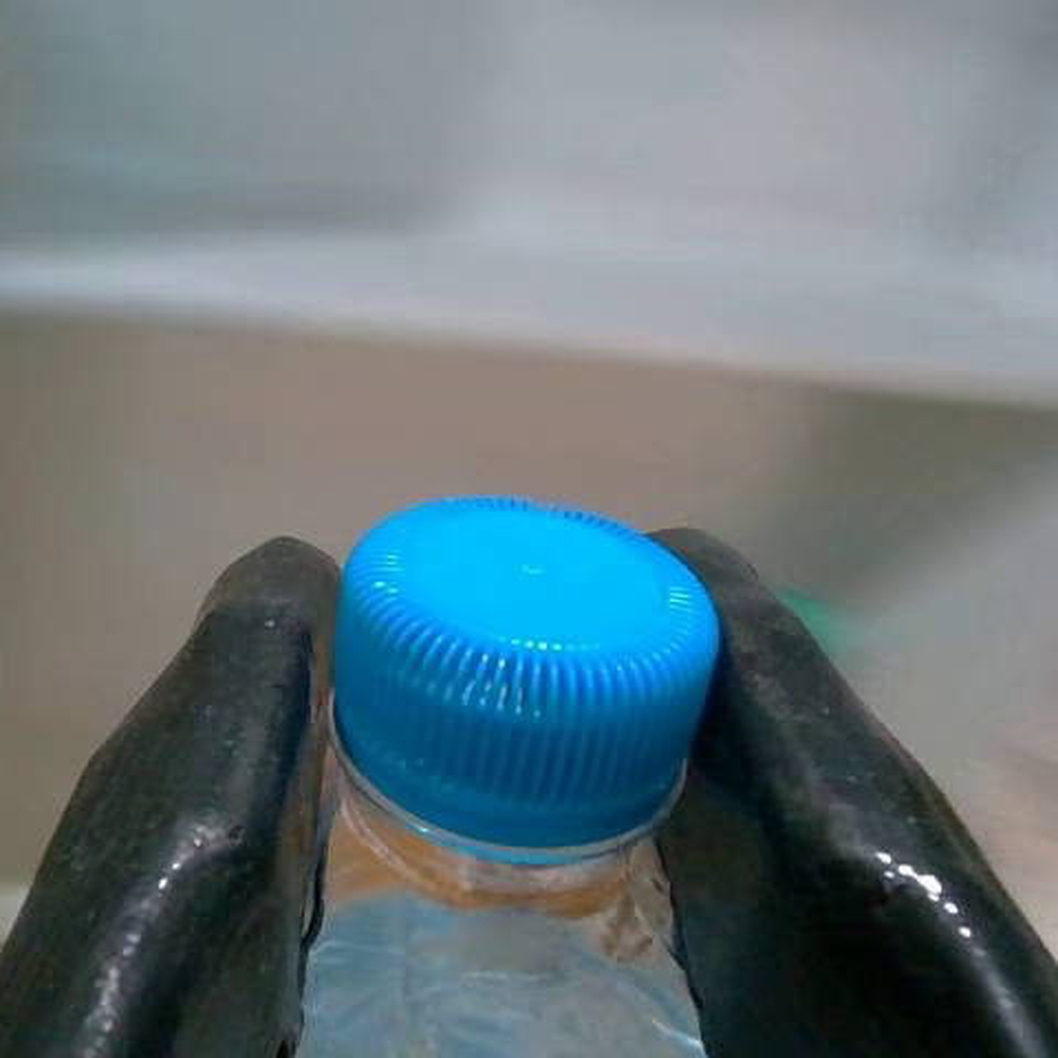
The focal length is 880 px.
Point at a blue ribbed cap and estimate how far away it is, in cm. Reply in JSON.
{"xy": [525, 644], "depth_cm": 6.4}
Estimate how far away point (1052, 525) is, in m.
0.27
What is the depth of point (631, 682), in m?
0.06
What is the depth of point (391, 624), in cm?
6.7
